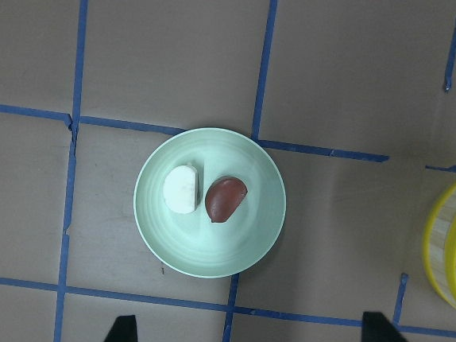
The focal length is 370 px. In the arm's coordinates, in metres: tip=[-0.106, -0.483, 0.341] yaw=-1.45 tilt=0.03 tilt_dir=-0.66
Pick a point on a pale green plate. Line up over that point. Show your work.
Pale green plate: at (199, 246)
Spot straight below the gripper: (224, 215)
Gap right in the image ~ -0.035 m
Gap up in the image ~ -0.049 m
Image right, in the arm's axes = (cos(yaw), sin(yaw)) = (cos(-1.45), sin(-1.45)) = (0.121, -0.993)
Image up, in the arm's axes = (-sin(yaw), cos(yaw)) = (0.993, 0.121)
Move = gap right * image right + gap up * image up = -0.035 * (0.121, -0.993) + (-0.049) * (0.993, 0.121) = (-0.053, 0.029) m
New position = tip + move = (-0.106, -0.483) + (-0.053, 0.029) = (-0.159, -0.454) m
Distance to move = sqrt((-0.053)**2 + 0.029**2) = 0.060 m
Lined up already (within 0.02 m)? 0.060 >= 0.02, so no
